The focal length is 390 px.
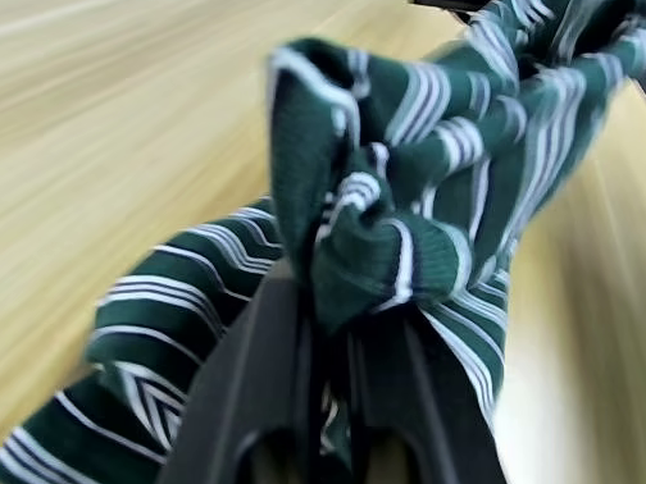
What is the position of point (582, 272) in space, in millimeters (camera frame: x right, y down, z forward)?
(164, 19, 257)

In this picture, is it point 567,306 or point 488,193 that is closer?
point 488,193

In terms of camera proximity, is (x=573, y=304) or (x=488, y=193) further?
(x=573, y=304)

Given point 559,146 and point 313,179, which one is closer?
point 313,179

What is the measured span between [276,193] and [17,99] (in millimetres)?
258

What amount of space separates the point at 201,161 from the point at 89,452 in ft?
0.543

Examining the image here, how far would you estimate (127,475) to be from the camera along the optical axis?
4.40 inches

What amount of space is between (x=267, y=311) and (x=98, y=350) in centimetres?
8.8

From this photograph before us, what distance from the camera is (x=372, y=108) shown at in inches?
2.83

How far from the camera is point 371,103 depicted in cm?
7.2

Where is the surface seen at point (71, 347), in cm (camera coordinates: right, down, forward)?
(-9.8, 4.1, 14.5)

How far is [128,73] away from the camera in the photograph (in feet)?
0.916

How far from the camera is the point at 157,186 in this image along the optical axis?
212 millimetres

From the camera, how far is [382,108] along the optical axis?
0.073 m

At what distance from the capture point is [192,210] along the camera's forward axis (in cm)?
20.7

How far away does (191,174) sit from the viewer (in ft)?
0.737

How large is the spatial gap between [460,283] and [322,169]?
32mm

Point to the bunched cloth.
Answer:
(394, 209)
